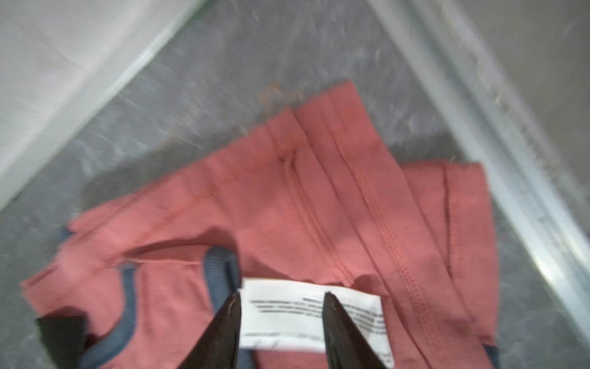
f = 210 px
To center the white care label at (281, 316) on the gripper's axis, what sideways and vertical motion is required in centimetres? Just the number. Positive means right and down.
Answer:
[-0.4, +4.2]
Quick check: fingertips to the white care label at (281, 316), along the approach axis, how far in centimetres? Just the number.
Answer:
2.1
